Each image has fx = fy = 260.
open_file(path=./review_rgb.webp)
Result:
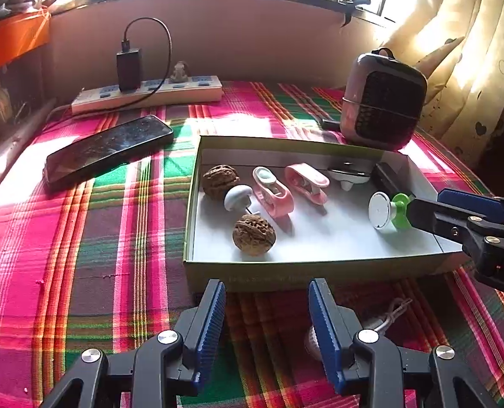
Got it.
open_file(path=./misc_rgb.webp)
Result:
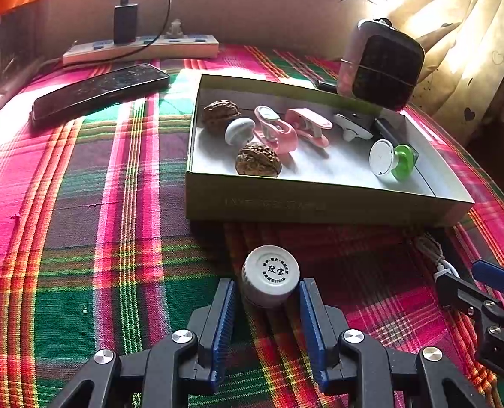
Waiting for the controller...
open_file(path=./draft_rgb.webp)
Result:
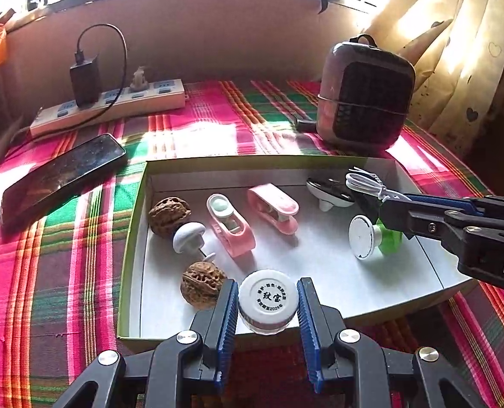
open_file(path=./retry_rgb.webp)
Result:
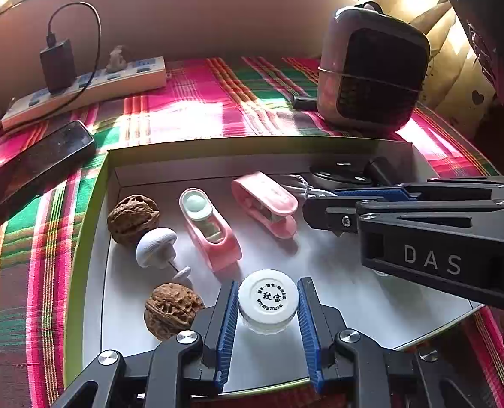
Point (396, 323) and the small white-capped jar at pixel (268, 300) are 3 in apart.
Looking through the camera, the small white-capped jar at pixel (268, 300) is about 4 in away.
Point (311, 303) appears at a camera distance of 4 in.
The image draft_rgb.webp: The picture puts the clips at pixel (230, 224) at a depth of 7 in.
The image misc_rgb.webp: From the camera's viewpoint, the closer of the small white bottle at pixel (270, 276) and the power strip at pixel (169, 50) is the small white bottle.
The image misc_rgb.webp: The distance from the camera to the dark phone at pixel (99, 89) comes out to 9 in.
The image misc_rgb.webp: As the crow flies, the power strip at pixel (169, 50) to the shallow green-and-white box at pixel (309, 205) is 14 in.
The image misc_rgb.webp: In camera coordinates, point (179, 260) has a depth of 5 in.
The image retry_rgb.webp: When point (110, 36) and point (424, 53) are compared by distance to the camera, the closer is point (424, 53).
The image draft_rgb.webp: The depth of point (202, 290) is 6 in.
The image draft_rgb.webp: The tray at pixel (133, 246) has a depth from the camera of 6 in.
